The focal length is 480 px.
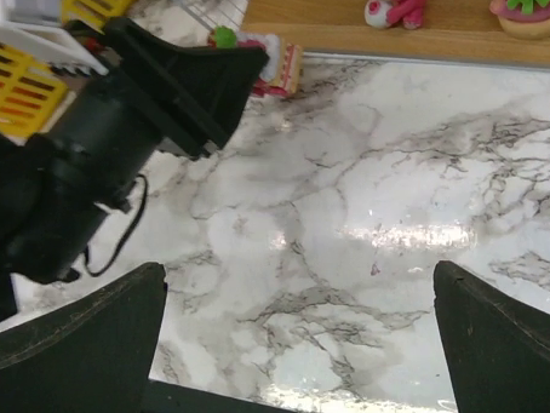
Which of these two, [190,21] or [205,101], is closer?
[205,101]

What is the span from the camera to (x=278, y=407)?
36.2cm

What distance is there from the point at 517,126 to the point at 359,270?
14.8cm

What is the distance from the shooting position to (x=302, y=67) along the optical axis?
1.354 ft

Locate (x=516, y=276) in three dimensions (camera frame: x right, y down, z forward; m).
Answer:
(0.153, 0.044, 0.287)

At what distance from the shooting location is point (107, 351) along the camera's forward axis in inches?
4.36

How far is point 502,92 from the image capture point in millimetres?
314

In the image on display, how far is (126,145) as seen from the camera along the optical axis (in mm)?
290

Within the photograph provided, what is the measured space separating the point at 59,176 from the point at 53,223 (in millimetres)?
26

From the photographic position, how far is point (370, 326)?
0.334m

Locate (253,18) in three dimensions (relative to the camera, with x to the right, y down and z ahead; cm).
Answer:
(-1.9, -17.1, 43.7)

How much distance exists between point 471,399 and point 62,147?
24.9 centimetres

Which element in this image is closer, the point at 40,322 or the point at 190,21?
the point at 40,322

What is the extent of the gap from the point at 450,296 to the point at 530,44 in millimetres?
247

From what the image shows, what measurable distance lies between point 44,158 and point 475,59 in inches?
11.00

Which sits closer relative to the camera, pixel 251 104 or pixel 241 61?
pixel 241 61

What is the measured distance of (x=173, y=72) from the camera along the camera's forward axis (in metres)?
0.295

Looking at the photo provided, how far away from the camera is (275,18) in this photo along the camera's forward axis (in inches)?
16.66

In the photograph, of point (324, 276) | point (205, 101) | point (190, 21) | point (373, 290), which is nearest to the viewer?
point (205, 101)

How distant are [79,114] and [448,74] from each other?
0.816ft

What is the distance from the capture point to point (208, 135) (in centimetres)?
30.9

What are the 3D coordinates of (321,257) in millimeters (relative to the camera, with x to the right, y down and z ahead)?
(37, 39, 366)

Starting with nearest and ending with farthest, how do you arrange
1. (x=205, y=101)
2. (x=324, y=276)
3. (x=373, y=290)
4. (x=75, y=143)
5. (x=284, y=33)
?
(x=75, y=143) → (x=205, y=101) → (x=373, y=290) → (x=324, y=276) → (x=284, y=33)
